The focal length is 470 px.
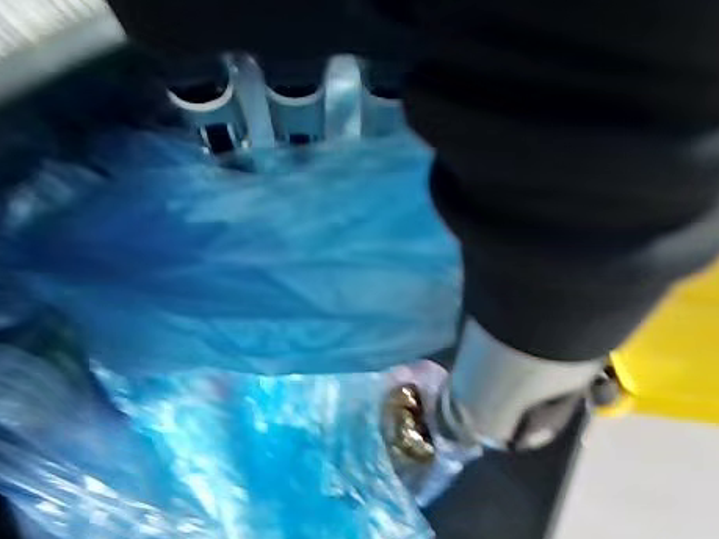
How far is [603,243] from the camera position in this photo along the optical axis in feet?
0.211

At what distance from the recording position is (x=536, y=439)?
0.114 metres

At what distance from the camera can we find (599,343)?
0.084 metres

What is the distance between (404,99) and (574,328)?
0.047m

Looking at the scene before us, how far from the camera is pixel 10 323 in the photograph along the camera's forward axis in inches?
6.91

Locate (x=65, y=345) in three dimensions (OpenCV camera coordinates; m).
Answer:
(-0.113, 0.029, 0.178)

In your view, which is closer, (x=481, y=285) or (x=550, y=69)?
(x=550, y=69)

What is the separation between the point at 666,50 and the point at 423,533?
0.986ft

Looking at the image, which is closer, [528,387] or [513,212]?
[513,212]

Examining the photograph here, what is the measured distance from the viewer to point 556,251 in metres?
0.067

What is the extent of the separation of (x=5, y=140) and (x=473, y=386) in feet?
0.569

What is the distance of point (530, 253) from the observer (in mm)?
68

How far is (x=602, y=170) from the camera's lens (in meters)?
0.055

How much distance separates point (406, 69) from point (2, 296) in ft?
0.614

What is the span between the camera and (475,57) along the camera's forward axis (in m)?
0.055

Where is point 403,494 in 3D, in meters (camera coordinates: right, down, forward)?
(0.027, 0.138, 0.280)

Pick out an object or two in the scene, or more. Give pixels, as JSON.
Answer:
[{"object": "bag", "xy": [262, 281]}]
